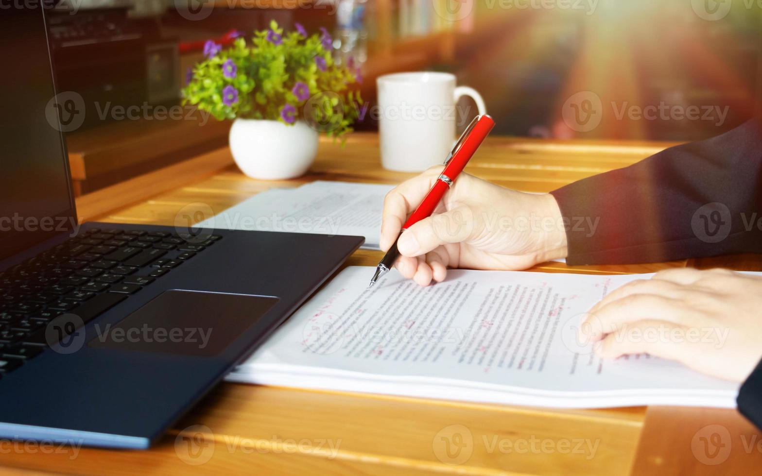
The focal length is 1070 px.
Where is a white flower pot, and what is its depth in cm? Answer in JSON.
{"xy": [273, 147], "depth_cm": 100.8}
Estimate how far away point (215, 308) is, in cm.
64.7
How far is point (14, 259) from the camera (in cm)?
70.6
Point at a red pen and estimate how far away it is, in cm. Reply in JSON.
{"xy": [441, 183], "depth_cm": 75.2}
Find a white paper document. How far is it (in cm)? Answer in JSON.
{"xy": [467, 343], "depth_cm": 60.8}
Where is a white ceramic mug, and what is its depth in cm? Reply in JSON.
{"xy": [420, 118], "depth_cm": 103.0}
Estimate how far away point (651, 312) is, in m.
0.600
